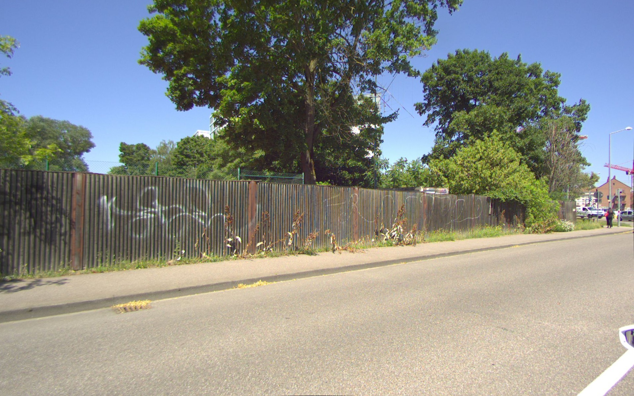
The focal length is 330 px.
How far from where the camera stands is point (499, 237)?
48.9ft

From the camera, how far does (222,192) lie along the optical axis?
882 centimetres

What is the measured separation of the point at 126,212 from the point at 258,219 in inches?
130

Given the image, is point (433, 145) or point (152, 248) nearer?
point (152, 248)

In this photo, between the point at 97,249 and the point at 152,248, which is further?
the point at 152,248

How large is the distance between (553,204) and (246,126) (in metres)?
18.5

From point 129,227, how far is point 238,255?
2.74 metres

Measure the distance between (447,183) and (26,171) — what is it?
75.3 ft

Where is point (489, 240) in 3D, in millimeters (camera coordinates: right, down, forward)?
(7198, 1621, 13722)

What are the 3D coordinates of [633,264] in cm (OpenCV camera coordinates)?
(824, 163, 853)

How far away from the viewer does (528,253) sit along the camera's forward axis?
35.2ft

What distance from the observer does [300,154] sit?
2143 centimetres

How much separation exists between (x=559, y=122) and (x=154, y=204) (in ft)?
97.3

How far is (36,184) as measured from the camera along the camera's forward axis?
653 centimetres

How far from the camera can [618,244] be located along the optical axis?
519 inches

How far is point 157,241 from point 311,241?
180 inches

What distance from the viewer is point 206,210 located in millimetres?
8587

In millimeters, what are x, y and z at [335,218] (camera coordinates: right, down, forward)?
(558, 614, 11195)

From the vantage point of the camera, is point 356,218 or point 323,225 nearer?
point 323,225

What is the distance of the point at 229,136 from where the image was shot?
18.1m

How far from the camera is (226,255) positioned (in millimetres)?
8598

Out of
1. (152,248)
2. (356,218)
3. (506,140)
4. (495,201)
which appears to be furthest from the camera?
(506,140)

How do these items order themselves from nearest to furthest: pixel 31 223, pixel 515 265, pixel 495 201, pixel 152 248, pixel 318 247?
pixel 31 223 → pixel 152 248 → pixel 515 265 → pixel 318 247 → pixel 495 201
